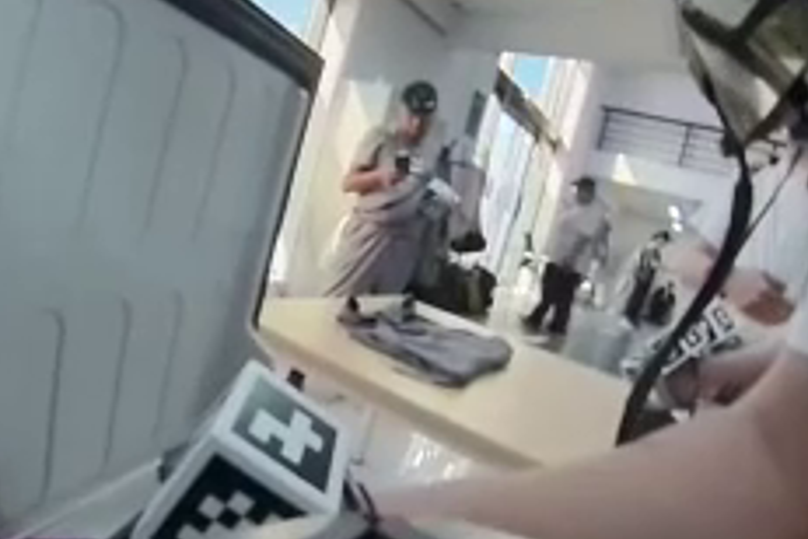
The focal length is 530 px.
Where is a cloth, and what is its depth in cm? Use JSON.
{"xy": [442, 355], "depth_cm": 113.9}
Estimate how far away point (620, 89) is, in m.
3.813
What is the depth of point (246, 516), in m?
0.199
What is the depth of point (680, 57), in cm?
307.2
